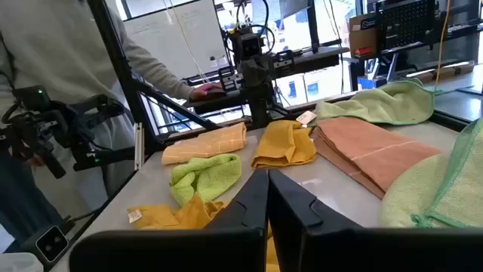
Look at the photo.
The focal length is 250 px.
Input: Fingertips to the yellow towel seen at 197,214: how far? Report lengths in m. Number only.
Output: 0.250
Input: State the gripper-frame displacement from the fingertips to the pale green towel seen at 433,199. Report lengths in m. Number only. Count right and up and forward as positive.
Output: 0.206, -0.109, 0.141
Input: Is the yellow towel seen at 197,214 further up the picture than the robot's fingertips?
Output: no
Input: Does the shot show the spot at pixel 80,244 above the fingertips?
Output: no
